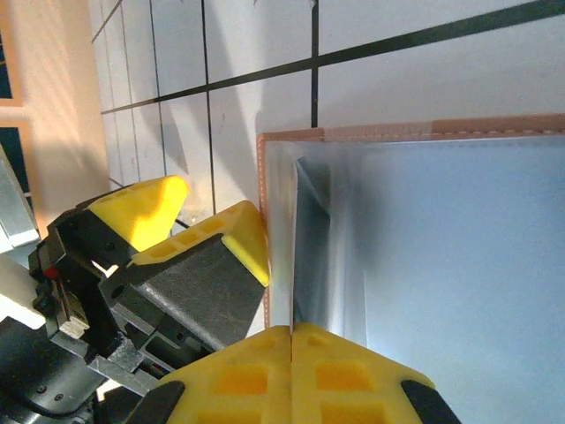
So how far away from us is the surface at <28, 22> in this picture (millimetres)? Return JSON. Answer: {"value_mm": 528}
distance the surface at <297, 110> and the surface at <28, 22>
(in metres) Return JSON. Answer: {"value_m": 0.606}
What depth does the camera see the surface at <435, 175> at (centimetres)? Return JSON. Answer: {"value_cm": 8.7}
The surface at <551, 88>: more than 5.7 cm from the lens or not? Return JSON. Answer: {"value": true}
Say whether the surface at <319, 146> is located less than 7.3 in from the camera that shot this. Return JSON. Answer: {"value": true}
